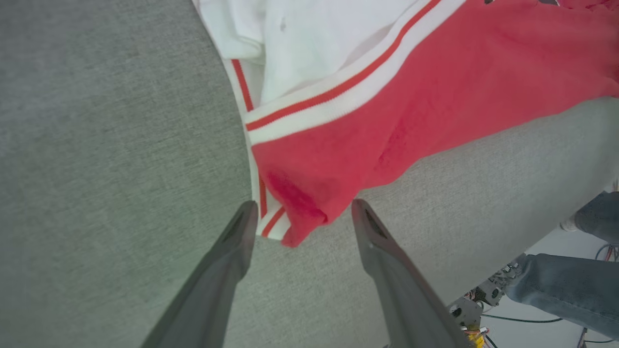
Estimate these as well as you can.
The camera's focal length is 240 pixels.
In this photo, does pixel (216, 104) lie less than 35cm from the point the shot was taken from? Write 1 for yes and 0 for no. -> 1
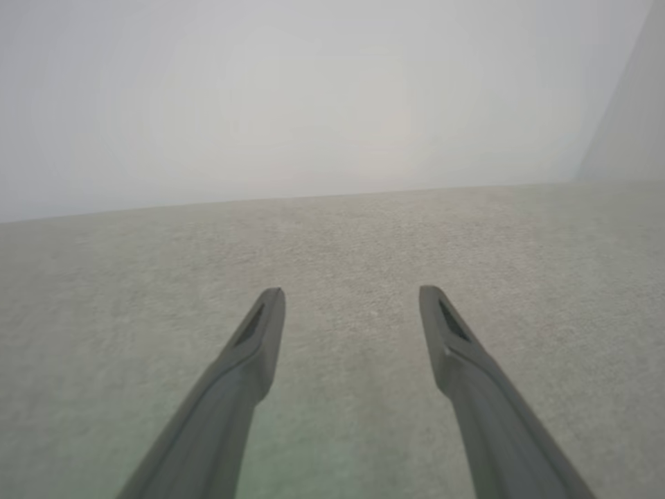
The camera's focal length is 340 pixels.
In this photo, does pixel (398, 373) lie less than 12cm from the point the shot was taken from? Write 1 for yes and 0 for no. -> 0
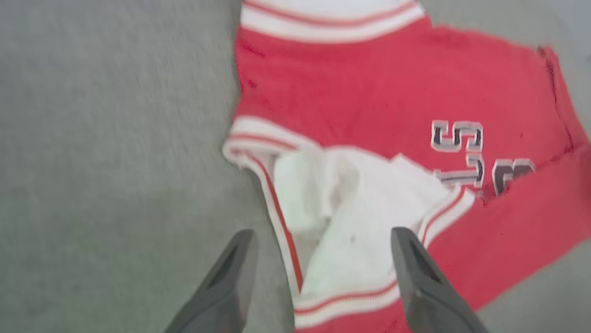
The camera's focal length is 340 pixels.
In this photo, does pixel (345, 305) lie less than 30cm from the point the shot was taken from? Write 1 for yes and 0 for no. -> 1
